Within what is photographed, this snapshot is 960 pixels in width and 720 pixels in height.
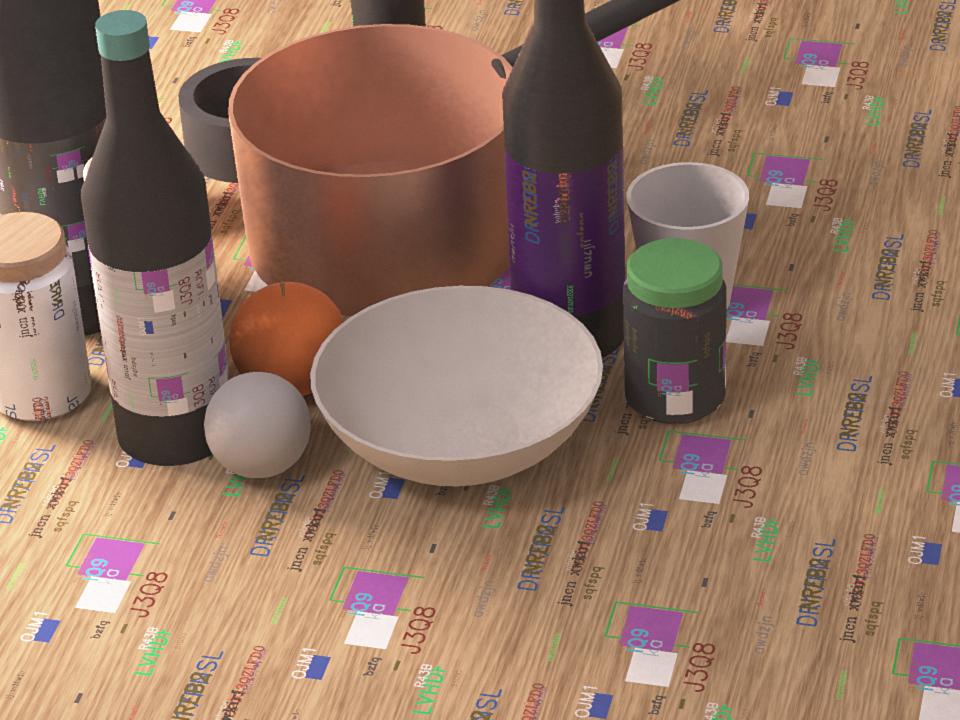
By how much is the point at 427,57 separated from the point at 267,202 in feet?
0.62

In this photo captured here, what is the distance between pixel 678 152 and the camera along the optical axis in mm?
2096

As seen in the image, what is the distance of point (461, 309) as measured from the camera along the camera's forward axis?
187.5 cm

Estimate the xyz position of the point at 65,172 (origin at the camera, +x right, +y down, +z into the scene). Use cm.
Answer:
(-27.0, -12.2, 186.6)

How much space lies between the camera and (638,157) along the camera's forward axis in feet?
6.87

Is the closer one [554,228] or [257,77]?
[554,228]

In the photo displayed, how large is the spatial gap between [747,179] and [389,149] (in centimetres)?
26.1

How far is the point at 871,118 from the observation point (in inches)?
83.55

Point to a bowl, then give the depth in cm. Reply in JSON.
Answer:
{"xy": [457, 383], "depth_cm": 187.0}

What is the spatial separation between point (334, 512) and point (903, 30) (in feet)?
2.31

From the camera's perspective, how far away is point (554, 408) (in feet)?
6.01

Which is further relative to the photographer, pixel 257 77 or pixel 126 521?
pixel 257 77

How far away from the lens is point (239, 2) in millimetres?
2305

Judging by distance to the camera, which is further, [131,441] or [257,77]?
[257,77]

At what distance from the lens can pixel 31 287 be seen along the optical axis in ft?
5.91

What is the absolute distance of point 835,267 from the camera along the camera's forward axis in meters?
1.97

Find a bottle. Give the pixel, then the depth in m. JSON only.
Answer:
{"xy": [151, 261], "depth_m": 1.731}

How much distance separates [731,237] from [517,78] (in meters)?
0.19

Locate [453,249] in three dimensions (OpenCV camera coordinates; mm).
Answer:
(-18, -74, 1928)
